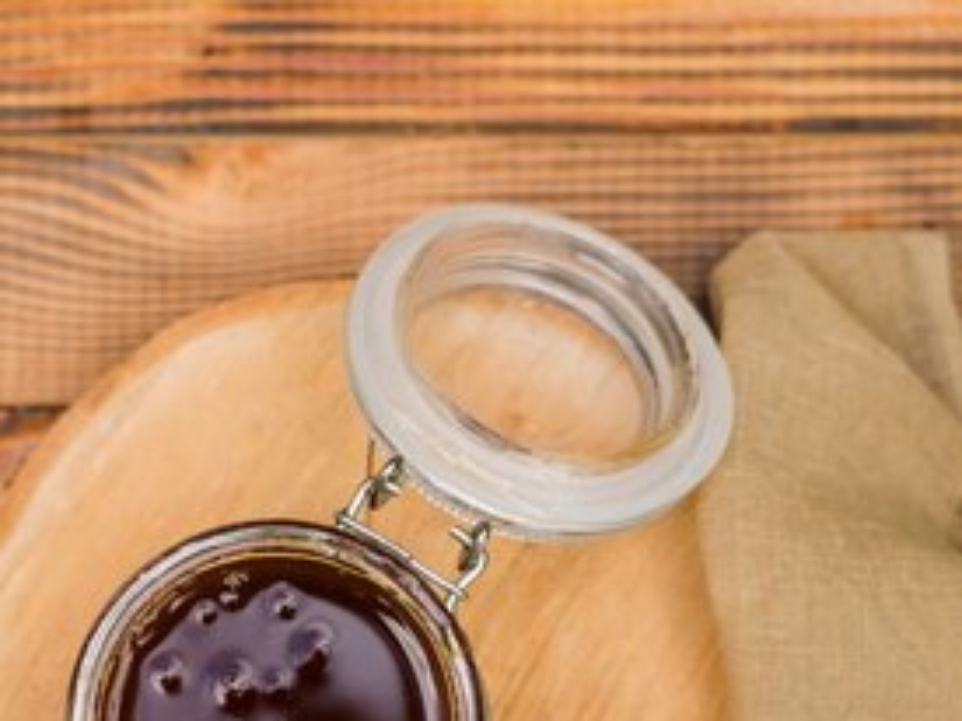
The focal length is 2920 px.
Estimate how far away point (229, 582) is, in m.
0.661
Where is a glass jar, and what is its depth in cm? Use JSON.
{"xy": [355, 635], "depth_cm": 66.2}
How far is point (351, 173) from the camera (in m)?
0.764
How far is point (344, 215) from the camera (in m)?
0.764
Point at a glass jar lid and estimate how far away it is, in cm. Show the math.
Location: (498, 449)
Edge pixels: (355, 285), (715, 460)
Size in the image = √((715 - 355)² + (460 - 285)²) = 400 px
Physical size ≈ 9.1 cm
Depth = focal length × physical size / size in the image = 2920 × 9.1 / 400 = 66.4 cm
